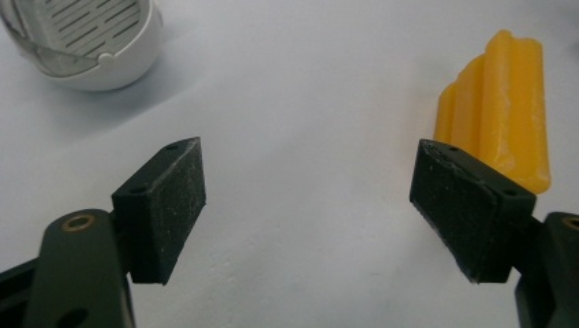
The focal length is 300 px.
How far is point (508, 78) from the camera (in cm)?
17.0
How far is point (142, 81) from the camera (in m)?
0.230
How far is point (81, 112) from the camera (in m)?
0.214
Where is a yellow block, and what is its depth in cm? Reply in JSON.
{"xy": [490, 123], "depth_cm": 16.0}
